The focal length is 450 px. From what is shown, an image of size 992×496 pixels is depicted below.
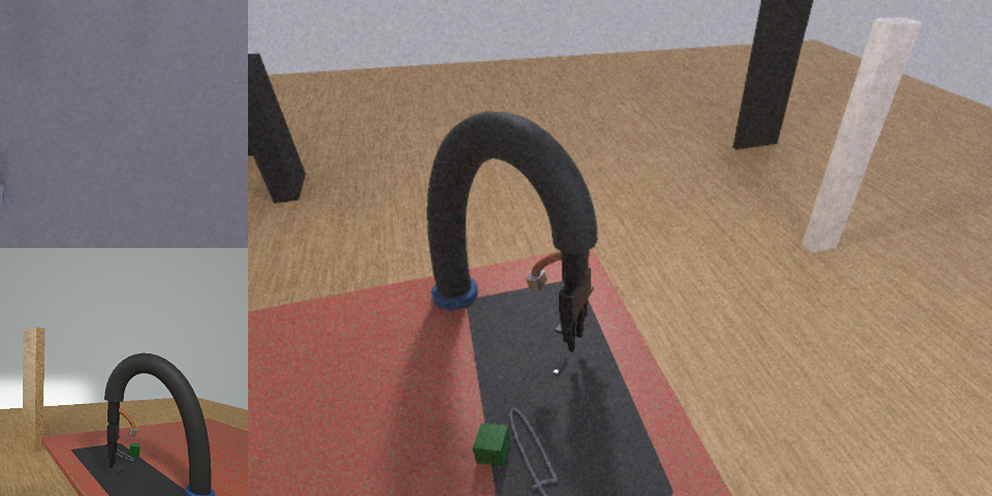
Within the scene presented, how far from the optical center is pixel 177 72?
6.12 inches

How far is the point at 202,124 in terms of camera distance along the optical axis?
0.525ft

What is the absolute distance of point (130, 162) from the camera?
158mm

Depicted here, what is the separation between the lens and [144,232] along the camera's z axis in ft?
0.54

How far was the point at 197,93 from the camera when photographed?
15.8 cm
